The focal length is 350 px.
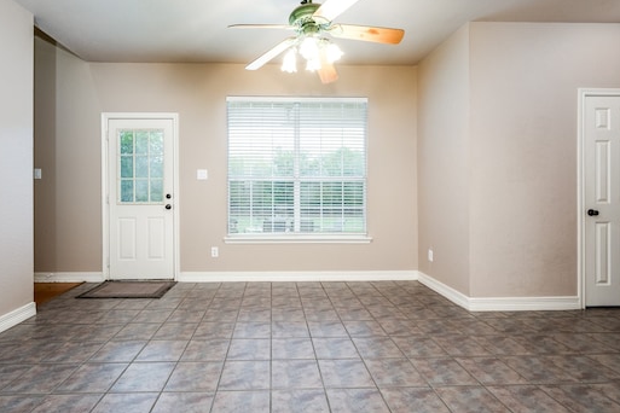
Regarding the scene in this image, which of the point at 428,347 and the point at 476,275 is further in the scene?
the point at 476,275

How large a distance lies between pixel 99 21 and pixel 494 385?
13.6ft

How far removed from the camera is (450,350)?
258 cm

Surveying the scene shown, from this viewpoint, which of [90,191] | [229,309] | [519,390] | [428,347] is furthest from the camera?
[90,191]

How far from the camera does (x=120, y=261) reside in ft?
14.0

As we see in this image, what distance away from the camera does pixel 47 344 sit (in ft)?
8.12

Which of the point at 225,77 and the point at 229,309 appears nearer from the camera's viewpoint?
the point at 229,309

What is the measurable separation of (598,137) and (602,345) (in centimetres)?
193

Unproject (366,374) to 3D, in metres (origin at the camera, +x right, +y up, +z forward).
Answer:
(0.33, -1.01, 2.20)

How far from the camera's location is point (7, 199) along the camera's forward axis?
8.76 feet

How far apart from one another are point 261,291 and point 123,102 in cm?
286

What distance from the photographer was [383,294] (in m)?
3.98

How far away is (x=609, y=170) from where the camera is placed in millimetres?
3530

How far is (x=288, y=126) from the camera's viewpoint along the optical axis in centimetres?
441

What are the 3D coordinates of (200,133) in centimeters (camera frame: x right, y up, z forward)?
(-138, 92, 427)

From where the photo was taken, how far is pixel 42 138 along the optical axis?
408 cm

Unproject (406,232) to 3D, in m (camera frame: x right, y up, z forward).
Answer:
(1.22, -0.32, 4.63)

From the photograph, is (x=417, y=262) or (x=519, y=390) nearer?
(x=519, y=390)

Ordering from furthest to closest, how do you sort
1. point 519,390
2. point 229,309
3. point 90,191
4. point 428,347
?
point 90,191 → point 229,309 → point 428,347 → point 519,390

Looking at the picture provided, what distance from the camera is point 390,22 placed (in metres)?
3.31

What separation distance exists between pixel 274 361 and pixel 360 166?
283 centimetres

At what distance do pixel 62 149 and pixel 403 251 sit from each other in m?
4.45

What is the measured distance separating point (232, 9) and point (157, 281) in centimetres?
316
